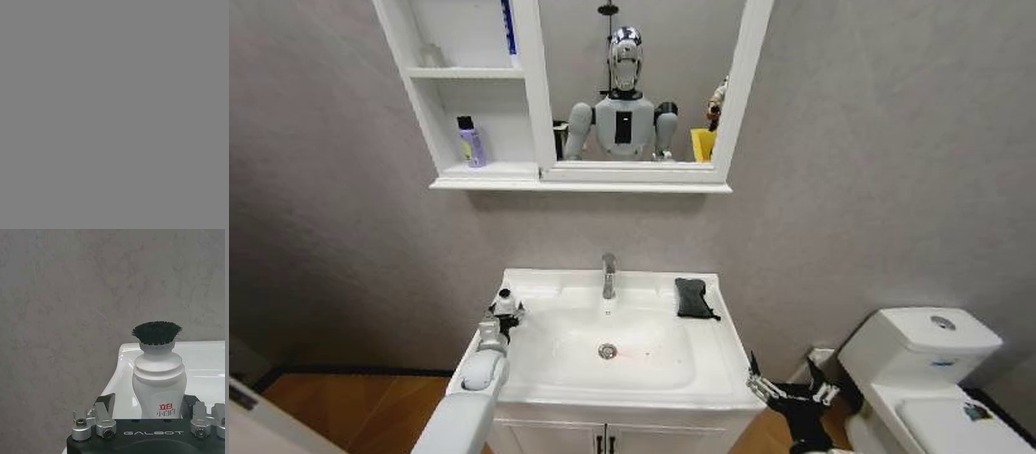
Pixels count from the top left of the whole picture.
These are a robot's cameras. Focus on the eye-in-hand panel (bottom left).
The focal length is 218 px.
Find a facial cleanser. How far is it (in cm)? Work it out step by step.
Position in the image: (157, 381)
Endpoints: (133, 370), (184, 370)
Size in pixels = 184 - 133 = 51 px
True size ≈ 3.8 cm
Distance = focal length * true size / size in pixels = 218 * 3.8 / 51 = 16.2 cm
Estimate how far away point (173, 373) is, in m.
0.15
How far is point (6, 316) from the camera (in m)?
0.43
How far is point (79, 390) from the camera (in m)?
0.46
